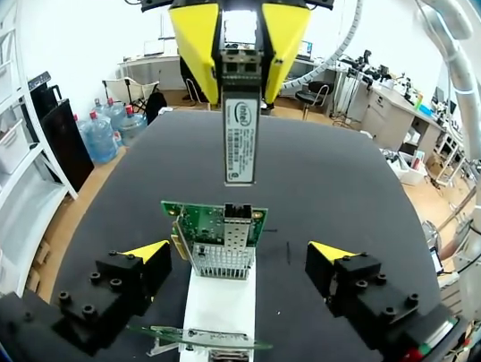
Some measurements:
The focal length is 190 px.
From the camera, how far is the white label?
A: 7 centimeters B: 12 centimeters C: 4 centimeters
A
